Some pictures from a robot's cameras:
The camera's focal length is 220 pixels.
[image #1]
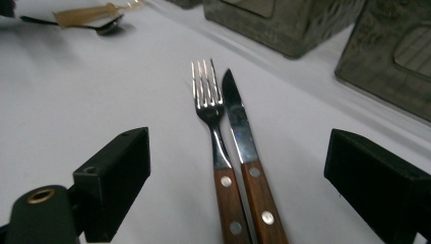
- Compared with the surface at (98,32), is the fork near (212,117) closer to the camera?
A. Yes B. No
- A
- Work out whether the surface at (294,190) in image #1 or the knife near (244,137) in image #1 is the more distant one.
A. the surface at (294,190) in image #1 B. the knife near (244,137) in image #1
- B
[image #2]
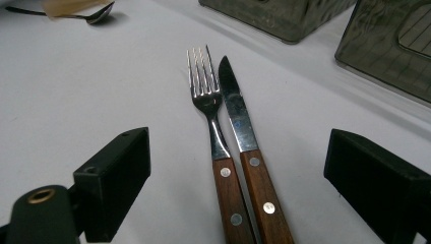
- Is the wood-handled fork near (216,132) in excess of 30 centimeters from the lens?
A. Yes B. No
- B
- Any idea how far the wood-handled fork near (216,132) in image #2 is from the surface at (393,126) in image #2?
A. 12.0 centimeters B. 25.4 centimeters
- A
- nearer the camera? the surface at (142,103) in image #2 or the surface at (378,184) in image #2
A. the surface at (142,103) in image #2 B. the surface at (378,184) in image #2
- B
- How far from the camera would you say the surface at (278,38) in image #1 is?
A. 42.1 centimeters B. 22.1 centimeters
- B
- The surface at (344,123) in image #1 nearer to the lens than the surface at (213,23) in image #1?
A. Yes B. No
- A
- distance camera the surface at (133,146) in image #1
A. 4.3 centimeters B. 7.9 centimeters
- B
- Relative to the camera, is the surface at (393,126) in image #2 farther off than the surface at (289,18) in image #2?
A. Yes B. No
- B
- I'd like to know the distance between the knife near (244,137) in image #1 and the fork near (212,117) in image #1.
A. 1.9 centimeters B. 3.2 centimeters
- B
